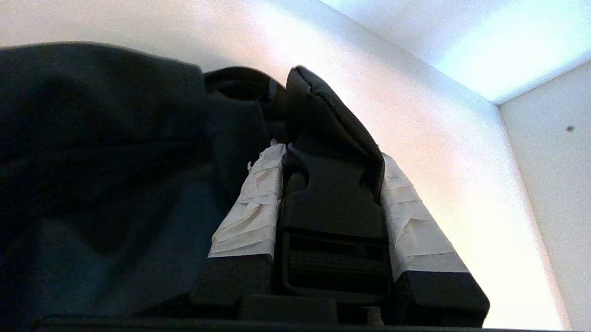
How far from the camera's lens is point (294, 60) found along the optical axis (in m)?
0.34

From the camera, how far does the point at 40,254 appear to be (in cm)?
17.0

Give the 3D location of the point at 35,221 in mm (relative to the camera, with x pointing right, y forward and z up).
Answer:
(-152, 174, -30)

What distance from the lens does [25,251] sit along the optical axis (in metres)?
0.17

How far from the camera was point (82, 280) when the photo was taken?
173mm

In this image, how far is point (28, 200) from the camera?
0.562 ft

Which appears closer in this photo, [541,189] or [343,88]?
[343,88]

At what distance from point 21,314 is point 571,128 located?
0.77 metres

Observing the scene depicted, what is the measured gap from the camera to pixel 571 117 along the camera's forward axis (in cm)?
54.7

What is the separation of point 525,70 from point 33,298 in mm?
775

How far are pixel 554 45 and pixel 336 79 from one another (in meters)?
0.46

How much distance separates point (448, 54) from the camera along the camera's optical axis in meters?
0.55

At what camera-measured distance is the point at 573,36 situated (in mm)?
520

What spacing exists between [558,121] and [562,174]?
0.354ft

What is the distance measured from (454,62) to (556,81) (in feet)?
0.72

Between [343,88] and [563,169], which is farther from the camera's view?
[563,169]

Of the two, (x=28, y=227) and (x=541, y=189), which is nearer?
(x=28, y=227)

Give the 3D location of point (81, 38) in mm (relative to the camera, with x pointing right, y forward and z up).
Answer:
(-162, 226, 100)

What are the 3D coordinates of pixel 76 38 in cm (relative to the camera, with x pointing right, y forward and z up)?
(-16.4, 22.4, 9.9)

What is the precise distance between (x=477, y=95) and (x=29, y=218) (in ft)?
2.38

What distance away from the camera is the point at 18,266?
6.47 inches

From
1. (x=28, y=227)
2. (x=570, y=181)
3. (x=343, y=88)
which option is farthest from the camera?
(x=570, y=181)

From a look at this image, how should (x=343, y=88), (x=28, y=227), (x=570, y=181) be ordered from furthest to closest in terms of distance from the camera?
(x=570, y=181) → (x=343, y=88) → (x=28, y=227)
